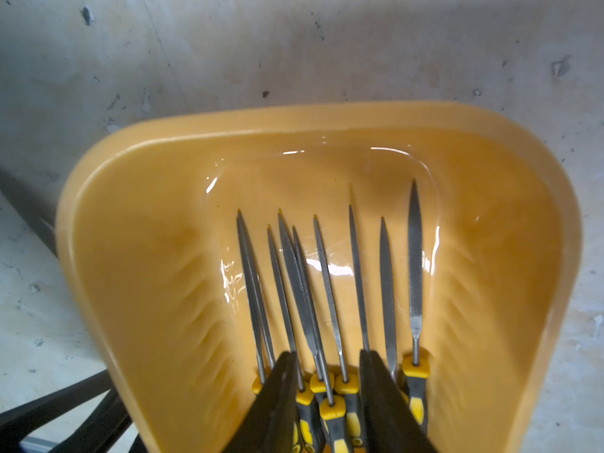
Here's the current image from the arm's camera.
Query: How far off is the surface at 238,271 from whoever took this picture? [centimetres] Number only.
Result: 15.4
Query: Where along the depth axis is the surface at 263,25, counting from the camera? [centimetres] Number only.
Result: 11.3
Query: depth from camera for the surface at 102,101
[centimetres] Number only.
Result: 13.4
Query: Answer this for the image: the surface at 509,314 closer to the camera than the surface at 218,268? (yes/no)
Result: yes
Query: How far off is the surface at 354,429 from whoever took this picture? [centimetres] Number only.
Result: 17.8
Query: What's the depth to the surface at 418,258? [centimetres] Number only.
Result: 14.1
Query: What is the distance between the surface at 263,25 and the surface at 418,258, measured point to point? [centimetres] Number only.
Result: 13.4
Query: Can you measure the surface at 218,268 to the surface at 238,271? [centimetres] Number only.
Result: 1.1
